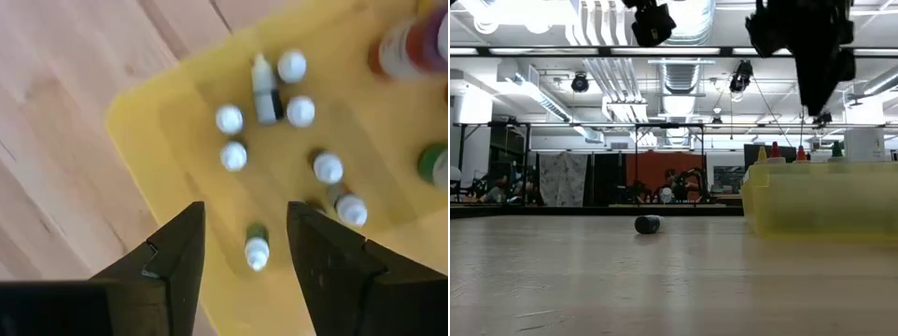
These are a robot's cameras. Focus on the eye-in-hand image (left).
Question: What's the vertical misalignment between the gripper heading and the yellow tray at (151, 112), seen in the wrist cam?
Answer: up 0.4 inches

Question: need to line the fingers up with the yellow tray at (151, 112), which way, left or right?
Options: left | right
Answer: left

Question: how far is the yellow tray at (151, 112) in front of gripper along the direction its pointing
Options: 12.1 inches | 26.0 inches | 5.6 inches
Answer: 5.6 inches

